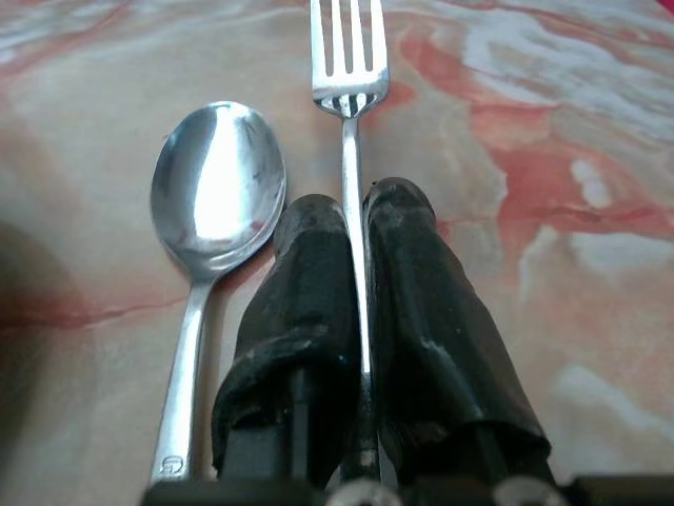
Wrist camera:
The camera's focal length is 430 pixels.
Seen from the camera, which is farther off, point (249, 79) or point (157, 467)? point (249, 79)
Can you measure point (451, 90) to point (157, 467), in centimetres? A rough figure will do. roughly 18 centimeters
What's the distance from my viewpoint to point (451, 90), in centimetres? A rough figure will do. roughly 19 centimeters
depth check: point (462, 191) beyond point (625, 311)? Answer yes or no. yes
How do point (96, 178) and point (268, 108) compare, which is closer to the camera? point (96, 178)
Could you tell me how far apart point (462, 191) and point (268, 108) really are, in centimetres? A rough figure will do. roughly 8 centimeters
